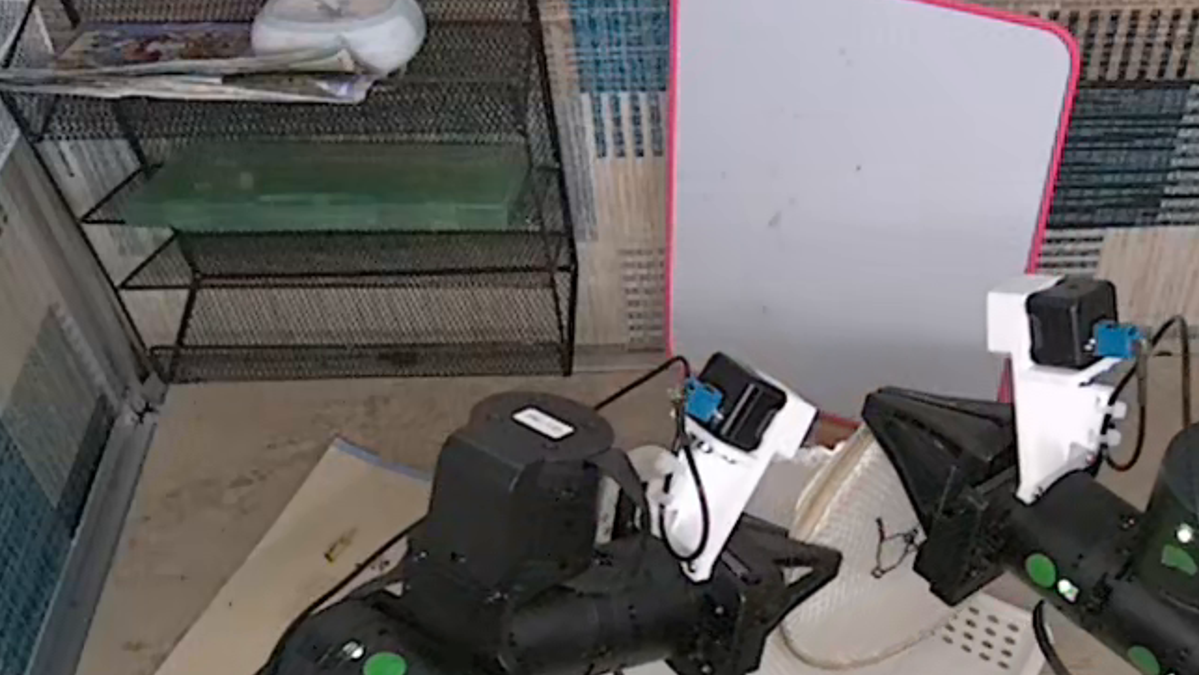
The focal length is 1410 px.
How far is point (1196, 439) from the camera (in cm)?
54.1
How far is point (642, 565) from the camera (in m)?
0.615
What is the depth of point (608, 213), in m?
1.155
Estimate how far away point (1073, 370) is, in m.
0.575
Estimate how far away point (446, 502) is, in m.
0.536
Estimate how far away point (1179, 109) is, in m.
1.094
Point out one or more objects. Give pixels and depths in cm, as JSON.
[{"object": "black mesh shelf rack", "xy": [278, 181], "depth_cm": 100.9}, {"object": "green board in shelf", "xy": [187, 187], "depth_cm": 100.5}]
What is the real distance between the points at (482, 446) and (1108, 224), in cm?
79.0
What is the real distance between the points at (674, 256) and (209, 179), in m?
0.335
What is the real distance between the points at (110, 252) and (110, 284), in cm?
17.7
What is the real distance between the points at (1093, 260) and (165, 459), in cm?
79.8
